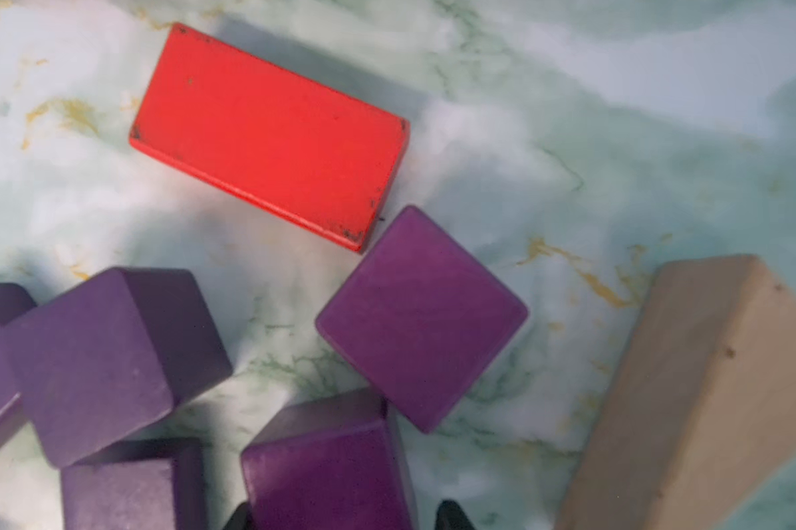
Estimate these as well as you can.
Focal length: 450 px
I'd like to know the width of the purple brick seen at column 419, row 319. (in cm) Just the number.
2.9
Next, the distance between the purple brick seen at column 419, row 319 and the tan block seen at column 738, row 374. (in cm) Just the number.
5.5
